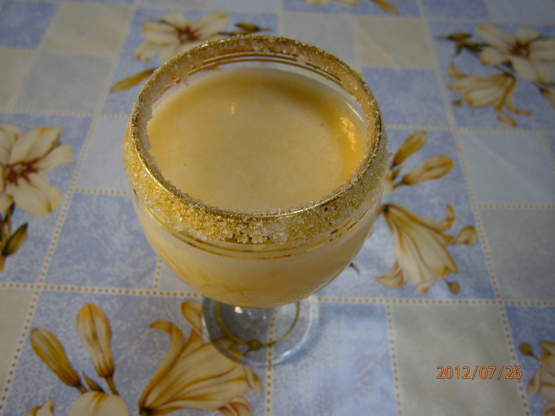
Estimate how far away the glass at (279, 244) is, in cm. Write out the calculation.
Edge pixels: (255, 35), (255, 366)
Physical size ≈ 11.6 cm
Apparent size = 366 - 35 = 331 px
Focal length ≈ 420 px
Depth = focal length × physical size / apparent size = 420 × 11.6 / 331 = 14.7 cm
